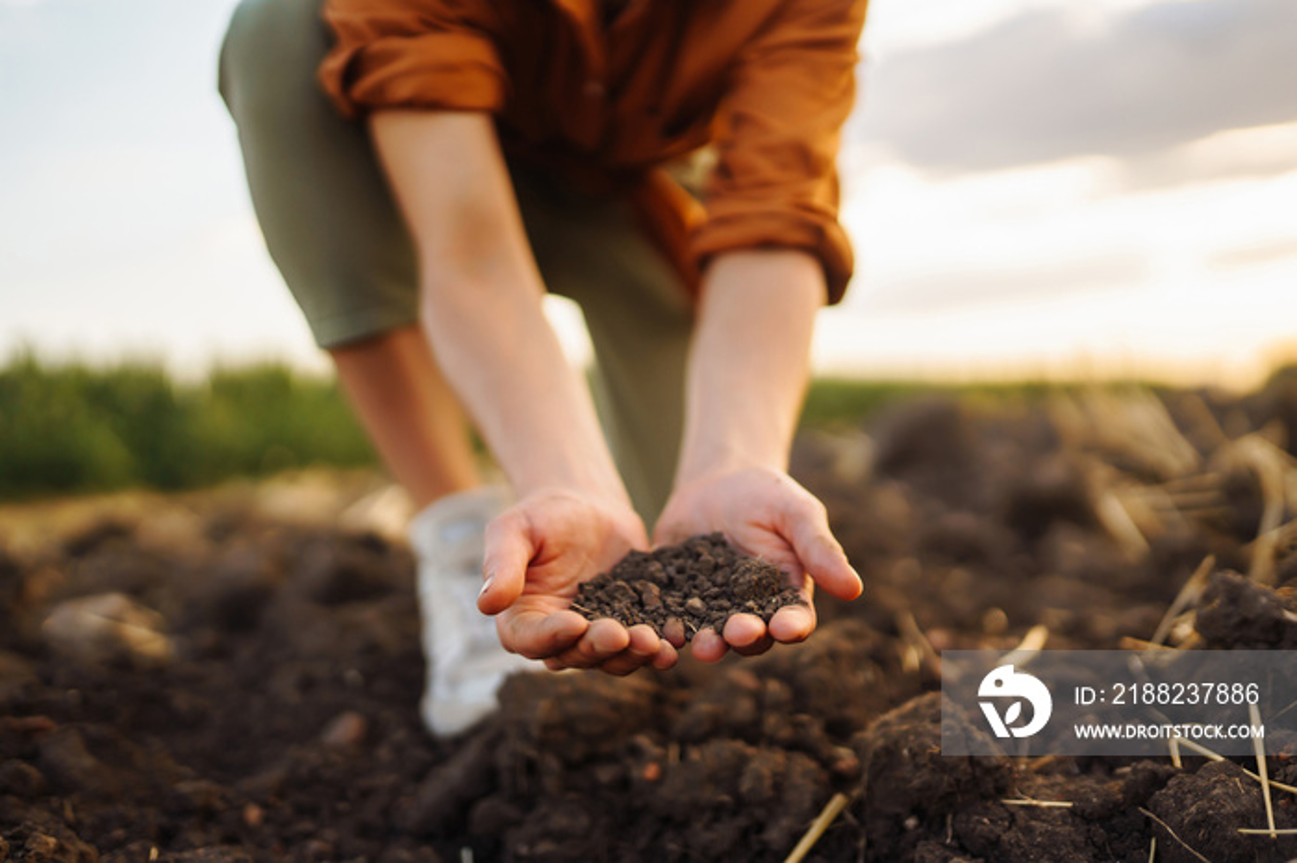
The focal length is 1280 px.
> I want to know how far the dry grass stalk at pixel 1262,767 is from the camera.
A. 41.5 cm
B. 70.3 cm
B.
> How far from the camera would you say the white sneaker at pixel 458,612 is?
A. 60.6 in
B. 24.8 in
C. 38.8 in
C.
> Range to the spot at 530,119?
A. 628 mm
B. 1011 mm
B.
